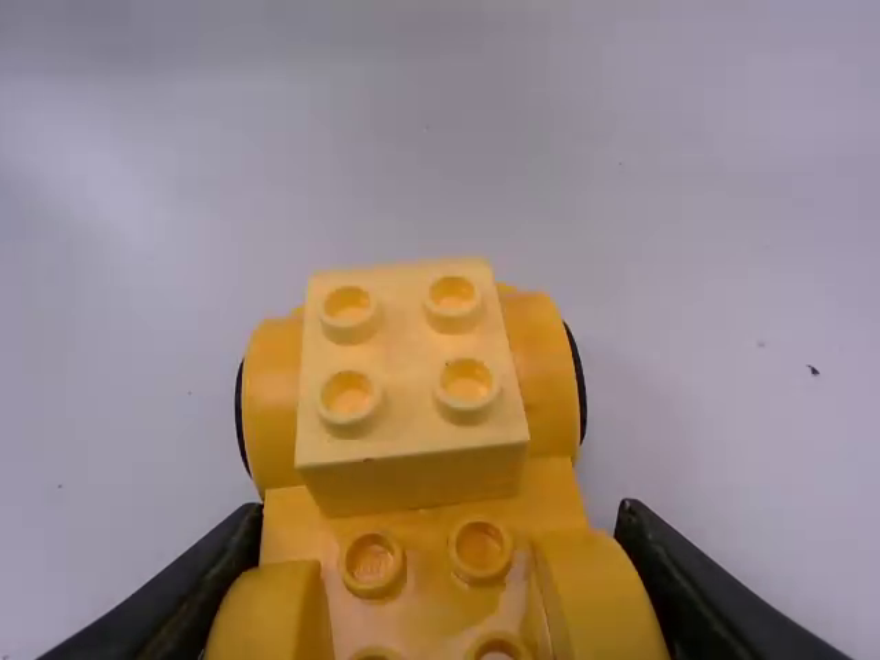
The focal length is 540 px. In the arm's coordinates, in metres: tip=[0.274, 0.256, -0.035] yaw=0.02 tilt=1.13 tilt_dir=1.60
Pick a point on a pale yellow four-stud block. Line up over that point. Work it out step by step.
Pale yellow four-stud block: at (410, 360)
Going straight down, the gripper lands at: (445, 534)
Error right in the picture ≈ -0.004 m
Error up in the picture ≈ 0.014 m
Picture right, in the arm's axes = (cos(yaw), sin(yaw)) = (cos(0.02), sin(0.02)) = (1.000, 0.020)
Picture up, in the arm's axes = (-sin(yaw), cos(yaw)) = (-0.020, 1.000)
Move = error right × picture right + error up × picture up = -0.004 × (1.000, 0.020) + 0.014 × (-0.020, 1.000) = (-0.004, 0.014) m
Target = tip + move = (0.274, 0.256) + (-0.004, 0.014) = (0.270, 0.270) m
Distance to move = √((-0.004)² + 0.014²) = 0.015 m
Lined up to begin with (within 0.02 m)? 0.015 < 0.02, so yes
